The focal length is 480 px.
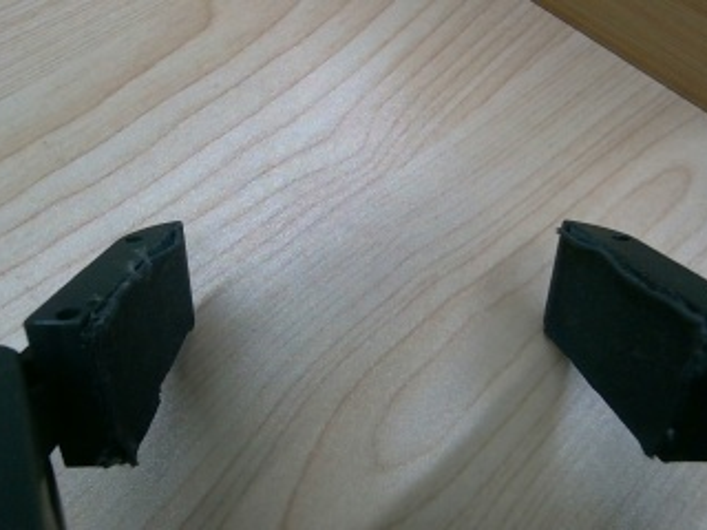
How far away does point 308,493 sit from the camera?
8.6cm

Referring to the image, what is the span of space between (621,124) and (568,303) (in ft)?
0.225

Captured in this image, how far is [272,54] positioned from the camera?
132mm

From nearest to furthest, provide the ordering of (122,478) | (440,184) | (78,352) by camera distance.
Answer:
(78,352) < (122,478) < (440,184)

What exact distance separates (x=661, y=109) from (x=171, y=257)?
12.9 cm

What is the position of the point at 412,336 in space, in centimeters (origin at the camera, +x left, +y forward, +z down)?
(-1.2, 10.0, 1.5)

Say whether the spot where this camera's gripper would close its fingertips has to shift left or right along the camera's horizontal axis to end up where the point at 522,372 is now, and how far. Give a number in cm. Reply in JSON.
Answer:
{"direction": "right", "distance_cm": 2.8}

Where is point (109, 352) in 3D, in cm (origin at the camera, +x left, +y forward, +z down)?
(3.3, 6.3, 1.2)

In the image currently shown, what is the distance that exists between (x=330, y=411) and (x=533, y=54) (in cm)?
11.3

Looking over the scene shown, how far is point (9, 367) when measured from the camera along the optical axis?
0.195ft

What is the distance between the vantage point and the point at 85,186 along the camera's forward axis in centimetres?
11.2

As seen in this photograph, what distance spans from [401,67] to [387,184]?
0.039m

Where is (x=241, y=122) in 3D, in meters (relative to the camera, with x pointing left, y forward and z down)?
(0.029, 0.122, -0.037)

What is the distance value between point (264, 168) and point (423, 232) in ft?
0.136

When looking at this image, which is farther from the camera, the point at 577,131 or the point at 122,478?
the point at 577,131

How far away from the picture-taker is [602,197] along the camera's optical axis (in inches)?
4.58

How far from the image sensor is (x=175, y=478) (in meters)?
0.086

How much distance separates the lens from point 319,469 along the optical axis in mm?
88

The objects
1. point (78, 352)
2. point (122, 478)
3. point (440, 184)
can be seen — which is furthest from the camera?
point (440, 184)

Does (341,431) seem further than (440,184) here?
No

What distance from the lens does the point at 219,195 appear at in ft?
0.368

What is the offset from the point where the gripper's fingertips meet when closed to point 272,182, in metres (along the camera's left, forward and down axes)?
(0.026, 0.002, -0.026)

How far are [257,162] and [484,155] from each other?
0.056 m

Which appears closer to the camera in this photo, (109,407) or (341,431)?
(109,407)

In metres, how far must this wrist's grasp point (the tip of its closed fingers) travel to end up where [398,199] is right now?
0.022

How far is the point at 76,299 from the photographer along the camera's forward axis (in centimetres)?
6.4

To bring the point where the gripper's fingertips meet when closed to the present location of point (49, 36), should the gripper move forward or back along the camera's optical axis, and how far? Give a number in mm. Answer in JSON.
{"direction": "forward", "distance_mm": 19}
